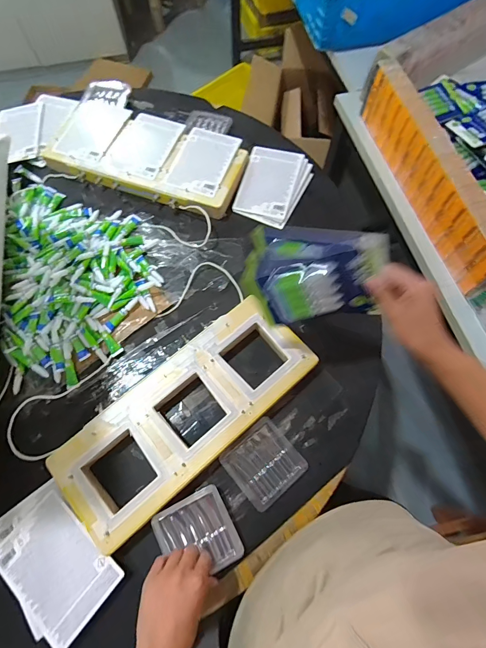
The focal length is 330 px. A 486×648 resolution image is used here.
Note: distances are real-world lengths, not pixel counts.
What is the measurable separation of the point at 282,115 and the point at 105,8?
1261 mm

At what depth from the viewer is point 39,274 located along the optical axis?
60.9 cm

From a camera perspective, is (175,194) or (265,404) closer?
(265,404)

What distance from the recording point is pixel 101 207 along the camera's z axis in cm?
71.2

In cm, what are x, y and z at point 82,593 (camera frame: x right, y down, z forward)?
(-22.0, 37.0, 45.1)

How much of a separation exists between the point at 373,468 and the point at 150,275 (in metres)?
1.05

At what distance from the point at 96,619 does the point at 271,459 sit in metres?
0.32

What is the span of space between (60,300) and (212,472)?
15.65 inches

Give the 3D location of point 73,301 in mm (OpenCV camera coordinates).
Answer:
(-303, -40, 595)

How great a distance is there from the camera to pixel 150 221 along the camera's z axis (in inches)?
27.62

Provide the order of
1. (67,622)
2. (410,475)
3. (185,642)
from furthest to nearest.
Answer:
1. (410,475)
2. (67,622)
3. (185,642)

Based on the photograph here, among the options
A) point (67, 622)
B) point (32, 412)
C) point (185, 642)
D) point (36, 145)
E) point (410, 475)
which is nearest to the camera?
point (185, 642)

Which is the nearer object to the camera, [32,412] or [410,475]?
[32,412]

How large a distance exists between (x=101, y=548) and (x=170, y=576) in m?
0.13

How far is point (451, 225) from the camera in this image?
2.041 ft

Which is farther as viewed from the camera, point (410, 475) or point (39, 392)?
point (410, 475)

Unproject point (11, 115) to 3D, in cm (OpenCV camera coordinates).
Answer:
(-54.3, -49.0, 78.4)

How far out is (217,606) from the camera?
1.544 feet

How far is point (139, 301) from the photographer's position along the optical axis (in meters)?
0.62

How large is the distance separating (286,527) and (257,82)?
1646 mm

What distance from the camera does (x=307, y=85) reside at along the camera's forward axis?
144.5 cm

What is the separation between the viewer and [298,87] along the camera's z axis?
1.47 meters

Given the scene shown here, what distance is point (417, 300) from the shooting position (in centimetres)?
38.4
